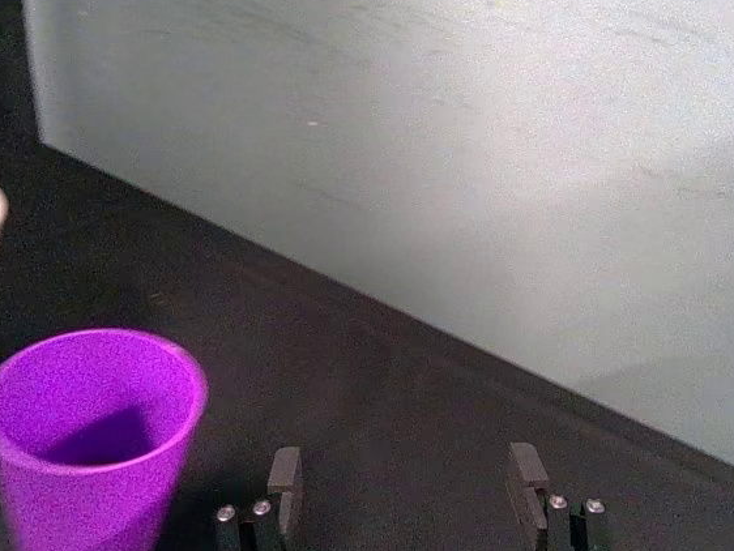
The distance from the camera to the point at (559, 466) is 34cm.
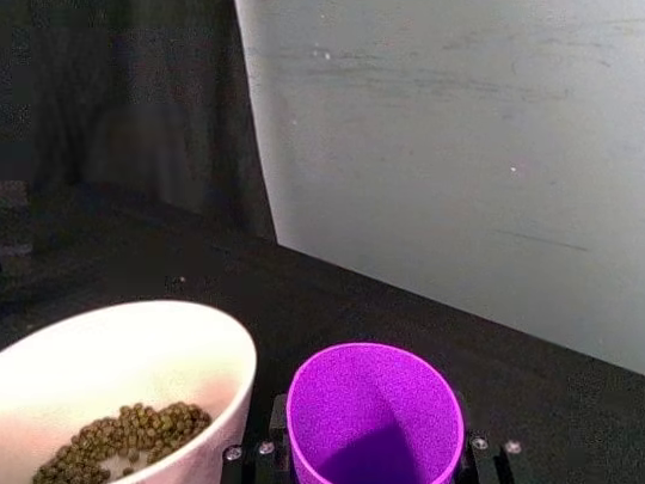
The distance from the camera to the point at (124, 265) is 51cm.
